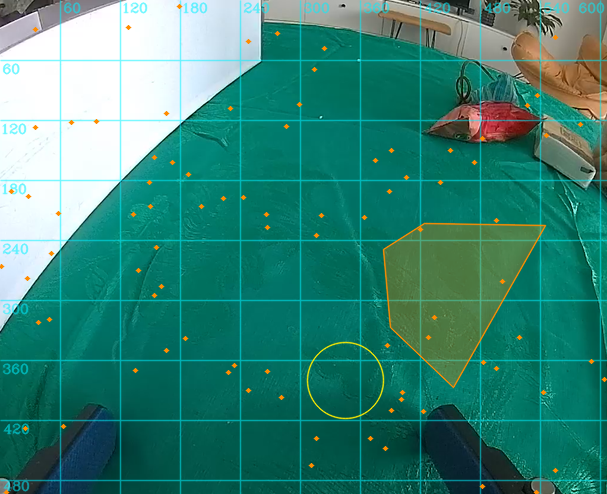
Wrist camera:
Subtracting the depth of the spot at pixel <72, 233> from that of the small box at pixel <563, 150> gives 79 mm.
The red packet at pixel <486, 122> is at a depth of 245 mm.
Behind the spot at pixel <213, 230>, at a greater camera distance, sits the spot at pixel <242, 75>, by 149 mm.
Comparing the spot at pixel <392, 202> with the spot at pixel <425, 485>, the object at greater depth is the spot at pixel <392, 202>.
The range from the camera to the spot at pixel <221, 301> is 136 mm.
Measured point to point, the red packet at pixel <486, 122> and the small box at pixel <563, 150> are 72 mm apart.
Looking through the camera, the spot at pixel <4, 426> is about 87 mm away.
